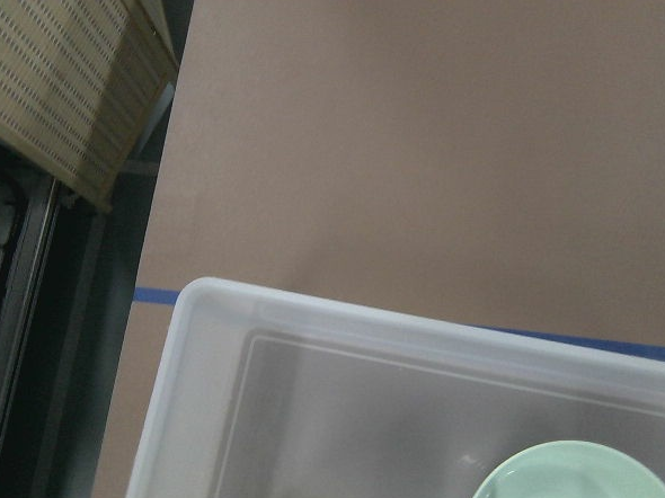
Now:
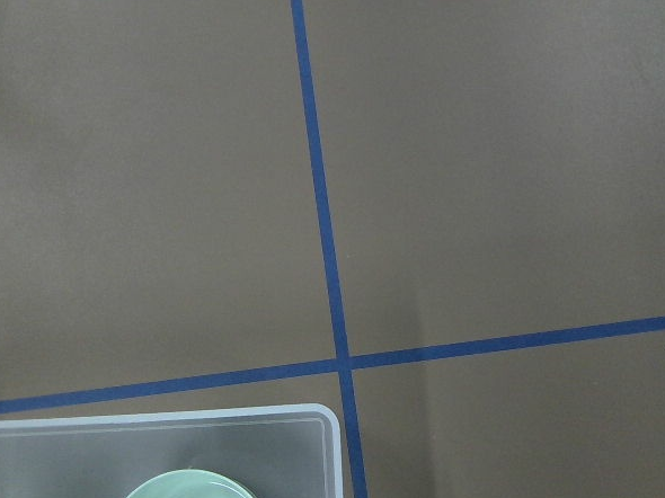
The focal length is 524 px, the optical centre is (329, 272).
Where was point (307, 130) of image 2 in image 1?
out of view
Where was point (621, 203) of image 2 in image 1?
out of view
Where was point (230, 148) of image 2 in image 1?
[613, 95]
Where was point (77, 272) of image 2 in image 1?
[415, 195]
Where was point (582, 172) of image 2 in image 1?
out of view
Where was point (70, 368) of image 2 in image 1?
[395, 302]
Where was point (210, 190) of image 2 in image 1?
[584, 137]
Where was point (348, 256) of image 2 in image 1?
out of view
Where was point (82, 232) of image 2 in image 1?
[427, 153]
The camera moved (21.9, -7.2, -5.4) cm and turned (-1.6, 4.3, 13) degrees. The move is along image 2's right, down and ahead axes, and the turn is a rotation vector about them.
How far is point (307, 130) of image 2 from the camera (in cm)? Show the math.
Same point in image 1: out of view, so can't triangulate
Depth by eye ≈ 43.1 cm
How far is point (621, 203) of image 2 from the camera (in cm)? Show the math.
Same point in image 1: out of view, so can't triangulate
Depth by eye ≈ 40.5 cm
